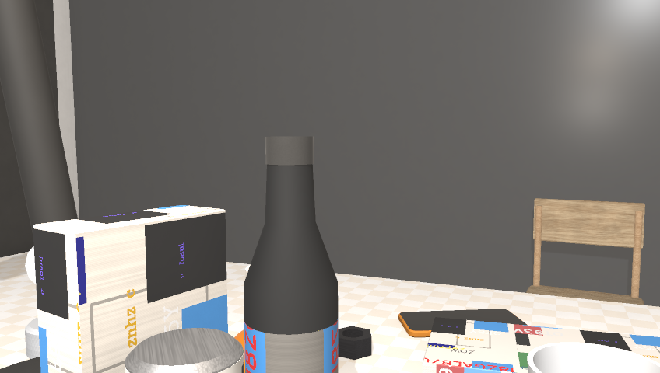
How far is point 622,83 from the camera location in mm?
2265

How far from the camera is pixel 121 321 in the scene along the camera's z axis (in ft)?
0.844

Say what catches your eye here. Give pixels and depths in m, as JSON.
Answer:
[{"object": "nut", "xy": [354, 343], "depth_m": 0.545}, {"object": "bottle", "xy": [290, 273], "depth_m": 0.310}]

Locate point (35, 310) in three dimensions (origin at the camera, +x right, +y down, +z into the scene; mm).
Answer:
(-397, 167, 710)

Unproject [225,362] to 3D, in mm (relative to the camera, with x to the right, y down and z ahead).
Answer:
(-46, 78, 232)

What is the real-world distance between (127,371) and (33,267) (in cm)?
36.6

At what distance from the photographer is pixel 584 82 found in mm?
2332

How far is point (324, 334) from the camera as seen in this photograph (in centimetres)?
31.8

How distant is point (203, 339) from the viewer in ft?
0.825

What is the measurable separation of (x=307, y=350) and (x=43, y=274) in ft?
0.486

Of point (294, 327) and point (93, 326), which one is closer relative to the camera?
point (93, 326)

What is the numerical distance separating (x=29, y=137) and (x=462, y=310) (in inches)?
21.16

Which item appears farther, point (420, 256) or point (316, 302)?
point (420, 256)

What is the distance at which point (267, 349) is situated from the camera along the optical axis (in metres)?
0.312

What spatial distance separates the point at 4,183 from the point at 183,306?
0.932 m

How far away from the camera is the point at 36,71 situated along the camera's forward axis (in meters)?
0.529

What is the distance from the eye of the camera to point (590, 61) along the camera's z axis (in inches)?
91.10

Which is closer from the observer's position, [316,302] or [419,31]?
[316,302]
